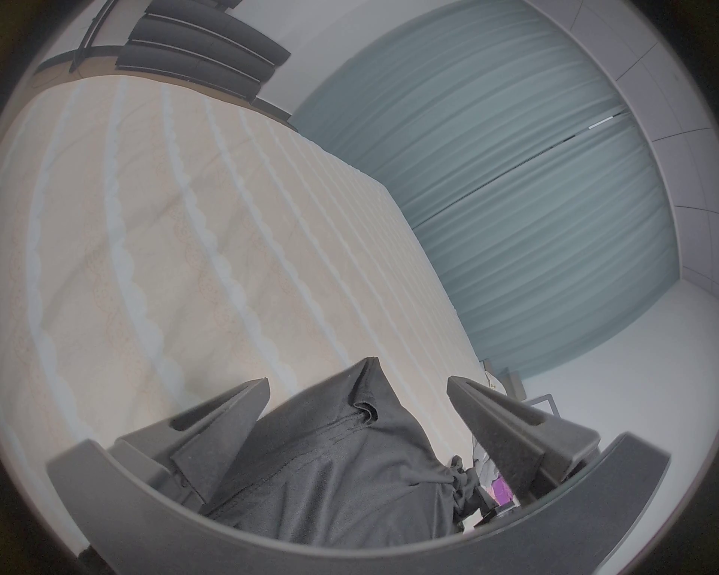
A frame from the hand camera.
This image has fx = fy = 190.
Tell me how far into the scene the spot at 406,155 sits, measured from the camera. Use meters. Roughly is fine. Number only.

1.26

In terms of distance to the camera, which is greater: the spot at 364,364 or the spot at 483,288?

spot at 483,288

How far away does the spot at 348,250 sit from the point where this was shot (meters)? Roughly is fine. Number only.

0.35

How far does the camera sit from the spot at 458,423 (meters)? Roughly is fine. Number only.

0.41

what is distance of the spot at 190,313 to the camera
Use meters. Roughly is fine. Number only.

0.11

